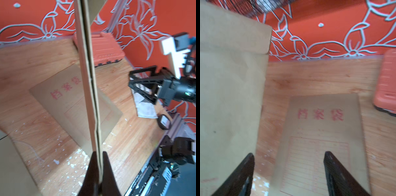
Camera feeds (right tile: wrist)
To center the bag at pixel x=203, y=110 on the gripper's axis, what sideways and vertical motion is required, in centimeters? Round it. Tell me briefly.
=> Approximately 12 cm left and 0 cm up.
How much reach is still needed along the approach axis to get level with the bag at pixel x=203, y=110, in centimeters? Round it. Tell me briefly.
=> 6 cm or so.
